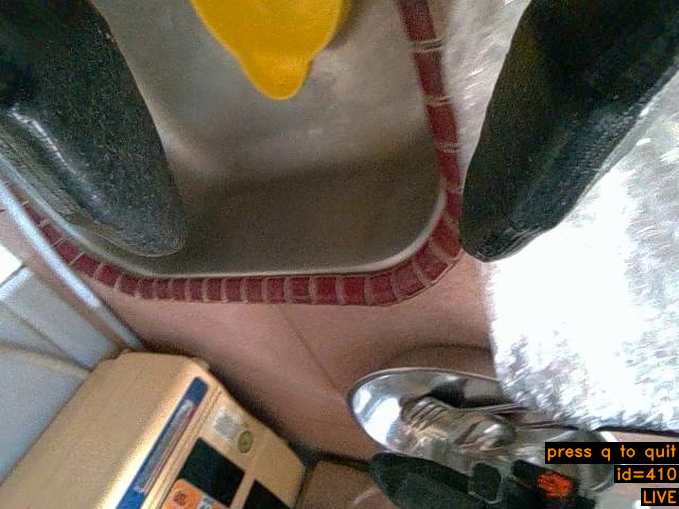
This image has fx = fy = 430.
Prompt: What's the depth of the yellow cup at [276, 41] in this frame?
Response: 28.2 cm

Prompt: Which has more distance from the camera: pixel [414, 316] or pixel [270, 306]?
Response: pixel [270, 306]

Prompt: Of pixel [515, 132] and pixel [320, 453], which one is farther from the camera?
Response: pixel [320, 453]

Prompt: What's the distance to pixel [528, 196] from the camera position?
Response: 6.8 cm

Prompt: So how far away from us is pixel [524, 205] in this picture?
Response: 6.9 cm

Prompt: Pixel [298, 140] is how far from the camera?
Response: 37.7 cm

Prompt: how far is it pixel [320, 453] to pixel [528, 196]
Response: 47.3 cm

